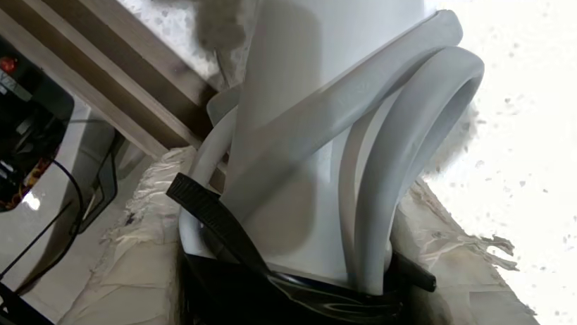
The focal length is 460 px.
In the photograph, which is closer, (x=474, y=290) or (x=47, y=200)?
(x=474, y=290)

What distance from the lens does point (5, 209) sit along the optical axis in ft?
2.755

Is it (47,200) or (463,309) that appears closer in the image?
(463,309)

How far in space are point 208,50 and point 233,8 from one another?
0.065ft

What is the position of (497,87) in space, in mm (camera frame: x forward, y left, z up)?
(198, -86, 31)

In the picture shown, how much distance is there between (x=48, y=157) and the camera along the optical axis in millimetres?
835

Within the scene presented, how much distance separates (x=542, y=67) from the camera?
198 millimetres

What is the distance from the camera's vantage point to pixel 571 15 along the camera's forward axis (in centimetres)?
19.4

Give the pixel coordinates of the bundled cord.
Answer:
(399,139)

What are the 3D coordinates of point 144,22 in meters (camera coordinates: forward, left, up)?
(0.187, 0.060, 0.058)

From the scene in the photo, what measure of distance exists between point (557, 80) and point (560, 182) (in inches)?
1.86

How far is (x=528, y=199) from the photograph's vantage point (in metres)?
0.217

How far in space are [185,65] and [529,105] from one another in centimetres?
14.7

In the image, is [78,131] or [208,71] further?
[78,131]

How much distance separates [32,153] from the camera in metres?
0.855

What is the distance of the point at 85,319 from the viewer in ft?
0.222

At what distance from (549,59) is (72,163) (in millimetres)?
822

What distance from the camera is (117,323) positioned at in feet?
0.221
